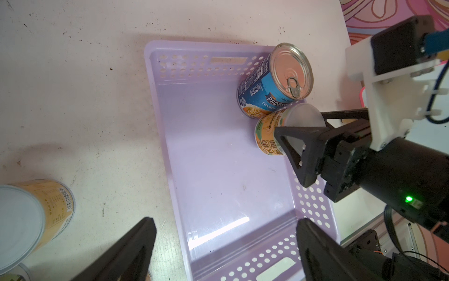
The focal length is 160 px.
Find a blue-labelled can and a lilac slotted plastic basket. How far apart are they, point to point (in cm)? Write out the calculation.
Blue-labelled can: pixel (262, 92), depth ~ 25.3 cm
Lilac slotted plastic basket: pixel (189, 65), depth ~ 23.9 cm
Gap across the image ~ 12.0 cm
Depth gap = 25.3 - 23.9 = 1.4 cm
Distance = sqrt(gap across the image**2 + depth gap**2) = sqrt(12.0**2 + 1.4**2) = 12.1 cm
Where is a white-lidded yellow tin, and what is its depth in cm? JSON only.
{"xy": [267, 136], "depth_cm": 27.1}
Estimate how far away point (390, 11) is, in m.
0.485
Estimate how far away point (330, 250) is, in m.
0.069
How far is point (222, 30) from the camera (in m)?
0.334
